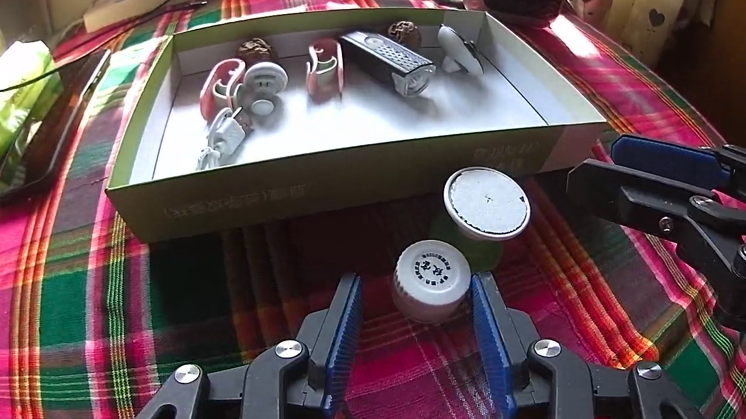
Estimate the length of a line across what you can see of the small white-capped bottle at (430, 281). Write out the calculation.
Physical size ~ 3.0 cm
Edge pixels: (420, 322), (442, 241)
Size in pixels = sqrt((442 - 420)**2 + (322 - 241)**2) = 84 px
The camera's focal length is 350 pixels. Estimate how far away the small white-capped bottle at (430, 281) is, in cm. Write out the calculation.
Distance from the camera = focal length * physical size / size in pixels = 350 * 3.0 / 84 = 12.5 cm
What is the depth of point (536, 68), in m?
0.217
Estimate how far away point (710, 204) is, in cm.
7.2
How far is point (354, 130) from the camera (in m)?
0.185
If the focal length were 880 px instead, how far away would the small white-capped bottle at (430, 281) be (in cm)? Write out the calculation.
Distance from the camera = focal length * physical size / size in pixels = 880 * 3.0 / 84 = 31.4 cm
